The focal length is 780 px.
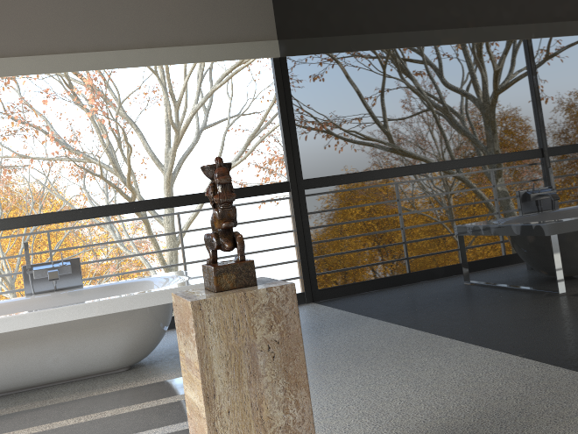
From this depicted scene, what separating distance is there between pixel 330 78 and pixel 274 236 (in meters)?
3.24

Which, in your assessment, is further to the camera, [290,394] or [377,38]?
[377,38]

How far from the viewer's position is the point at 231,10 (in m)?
6.69

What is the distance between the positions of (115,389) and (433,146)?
226cm

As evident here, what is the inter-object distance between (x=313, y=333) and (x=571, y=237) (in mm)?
2386

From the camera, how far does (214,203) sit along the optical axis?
2.23m

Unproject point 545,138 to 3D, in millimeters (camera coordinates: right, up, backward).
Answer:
(1133, 344, -3376)

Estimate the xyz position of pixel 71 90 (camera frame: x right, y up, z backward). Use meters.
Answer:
(-4.66, 2.71, -16.73)

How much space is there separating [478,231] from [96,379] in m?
2.49

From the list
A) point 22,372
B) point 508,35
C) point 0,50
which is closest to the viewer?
point 508,35

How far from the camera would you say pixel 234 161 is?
20.5 meters

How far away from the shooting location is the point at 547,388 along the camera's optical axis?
3235mm

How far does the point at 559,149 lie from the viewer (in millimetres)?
3296

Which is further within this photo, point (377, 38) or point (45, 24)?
point (45, 24)

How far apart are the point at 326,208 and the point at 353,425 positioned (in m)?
3.20

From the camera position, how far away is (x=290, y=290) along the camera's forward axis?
7.01 feet

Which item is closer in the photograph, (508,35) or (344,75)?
(508,35)

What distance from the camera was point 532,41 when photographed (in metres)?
3.36

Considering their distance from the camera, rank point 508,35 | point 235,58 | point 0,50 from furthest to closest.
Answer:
point 235,58, point 0,50, point 508,35

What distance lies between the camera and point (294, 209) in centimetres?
683

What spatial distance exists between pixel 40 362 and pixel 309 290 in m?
2.72

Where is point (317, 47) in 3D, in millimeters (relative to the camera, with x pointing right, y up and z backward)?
(218, 1299, -5894)

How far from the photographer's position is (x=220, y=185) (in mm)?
2201
